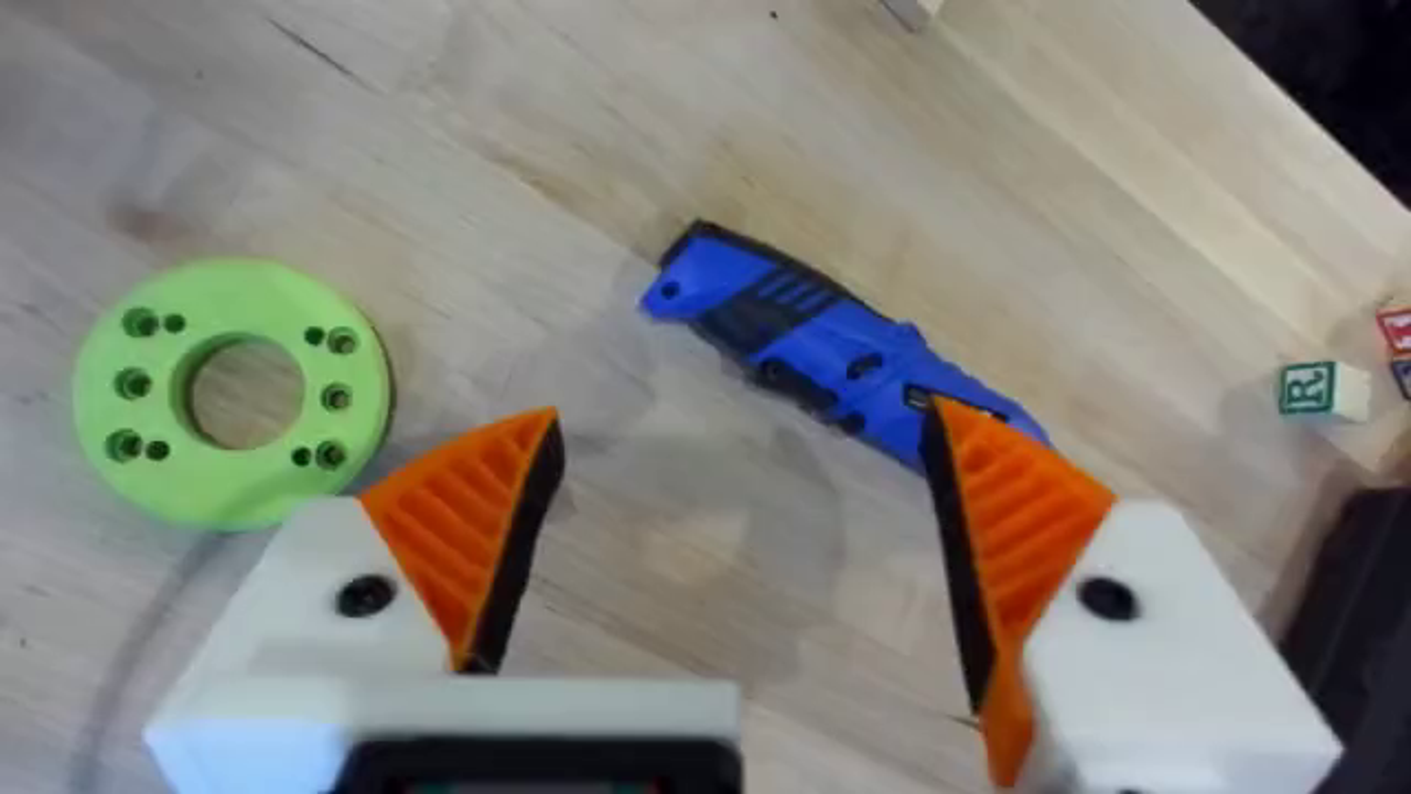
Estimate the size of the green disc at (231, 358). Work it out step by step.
Physical size: about 8.7 cm
Edges: (231, 259), (231, 530)
Size in the image = 530 - 259 = 271 px
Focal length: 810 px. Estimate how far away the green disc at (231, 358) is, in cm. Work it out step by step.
Distance = focal length * physical size / size in the image = 810 * 8.7 / 271 = 26.0 cm
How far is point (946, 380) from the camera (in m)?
0.317
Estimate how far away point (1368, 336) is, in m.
0.502
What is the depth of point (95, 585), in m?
0.256
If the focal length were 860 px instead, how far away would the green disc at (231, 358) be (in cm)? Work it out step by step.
Distance = focal length * physical size / size in the image = 860 * 8.7 / 271 = 27.6 cm
